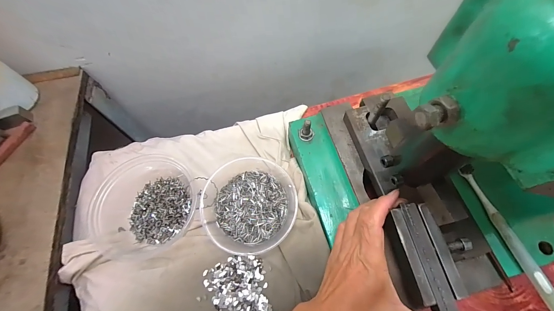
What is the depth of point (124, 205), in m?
0.32
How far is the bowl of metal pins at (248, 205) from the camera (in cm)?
34.0
